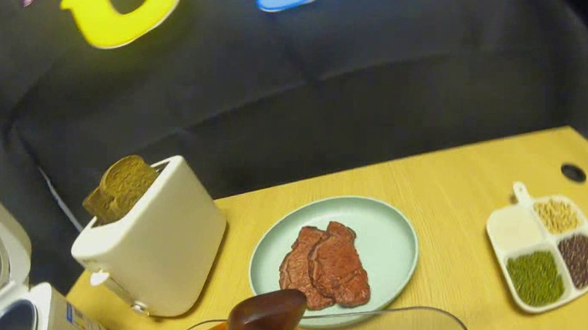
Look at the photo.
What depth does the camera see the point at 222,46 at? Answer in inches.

That's 17.8 in.

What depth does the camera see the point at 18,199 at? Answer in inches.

That's 18.2 in.

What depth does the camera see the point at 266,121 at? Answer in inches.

That's 20.2 in.

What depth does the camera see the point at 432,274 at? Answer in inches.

That's 9.9 in.

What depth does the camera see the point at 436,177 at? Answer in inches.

That's 15.7 in.

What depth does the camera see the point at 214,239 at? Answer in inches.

That's 14.9 in.

